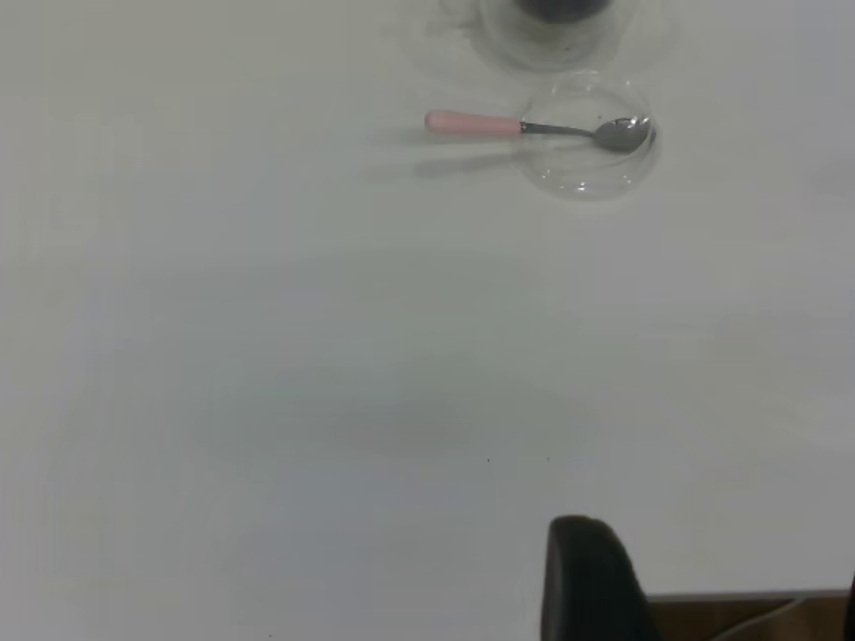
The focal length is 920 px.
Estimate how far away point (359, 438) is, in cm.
49.4
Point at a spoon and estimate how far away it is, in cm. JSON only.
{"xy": [625, 134], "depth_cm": 57.8}
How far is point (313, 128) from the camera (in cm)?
58.7
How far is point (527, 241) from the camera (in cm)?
54.8
